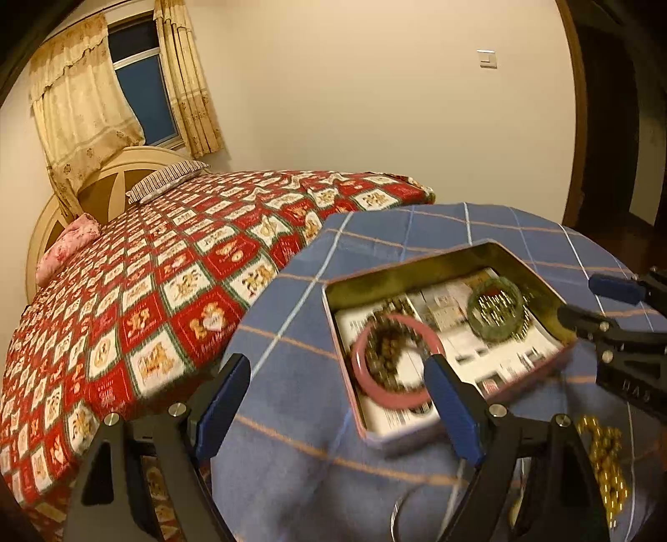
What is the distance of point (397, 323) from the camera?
202 millimetres

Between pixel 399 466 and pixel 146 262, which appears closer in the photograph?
pixel 399 466

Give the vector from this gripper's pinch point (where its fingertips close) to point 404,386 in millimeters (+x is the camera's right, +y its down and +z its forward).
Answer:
(50, 39, 45)

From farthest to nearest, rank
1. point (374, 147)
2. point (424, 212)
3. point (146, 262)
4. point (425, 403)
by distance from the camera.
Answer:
point (374, 147) > point (146, 262) > point (424, 212) > point (425, 403)

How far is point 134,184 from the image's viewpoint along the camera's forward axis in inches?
54.88

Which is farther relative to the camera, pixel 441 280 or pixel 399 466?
pixel 441 280

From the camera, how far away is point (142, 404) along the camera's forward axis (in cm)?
22.8

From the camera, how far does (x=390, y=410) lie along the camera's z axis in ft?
0.576

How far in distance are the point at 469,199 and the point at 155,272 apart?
147.7cm

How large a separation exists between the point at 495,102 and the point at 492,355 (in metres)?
1.294

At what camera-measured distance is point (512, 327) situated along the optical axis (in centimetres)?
18.8

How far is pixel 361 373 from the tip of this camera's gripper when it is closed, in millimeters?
59

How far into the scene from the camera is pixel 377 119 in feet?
4.326

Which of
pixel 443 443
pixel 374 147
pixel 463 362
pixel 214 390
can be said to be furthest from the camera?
pixel 374 147

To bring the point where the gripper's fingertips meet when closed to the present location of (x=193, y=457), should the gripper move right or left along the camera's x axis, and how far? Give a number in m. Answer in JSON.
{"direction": "left", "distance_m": 0.042}

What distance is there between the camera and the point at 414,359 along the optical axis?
0.209 m

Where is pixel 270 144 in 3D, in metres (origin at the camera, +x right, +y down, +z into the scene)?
(-0.624, -1.346, 2.095)

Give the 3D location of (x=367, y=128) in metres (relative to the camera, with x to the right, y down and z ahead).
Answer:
(0.198, -1.019, 1.410)

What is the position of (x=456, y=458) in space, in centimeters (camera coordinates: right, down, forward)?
(8.4, 12.0, 13.5)

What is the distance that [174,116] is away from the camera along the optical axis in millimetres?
1415

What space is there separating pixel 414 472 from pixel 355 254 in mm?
260

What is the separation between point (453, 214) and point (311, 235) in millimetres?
237

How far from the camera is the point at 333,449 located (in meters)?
0.157

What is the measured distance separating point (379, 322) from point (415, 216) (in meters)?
0.242

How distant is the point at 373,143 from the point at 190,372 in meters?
1.628

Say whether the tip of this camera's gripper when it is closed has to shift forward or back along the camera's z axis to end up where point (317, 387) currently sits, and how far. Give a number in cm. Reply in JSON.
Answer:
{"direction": "forward", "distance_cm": 6.9}

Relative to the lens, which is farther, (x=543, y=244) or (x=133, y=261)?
(x=133, y=261)
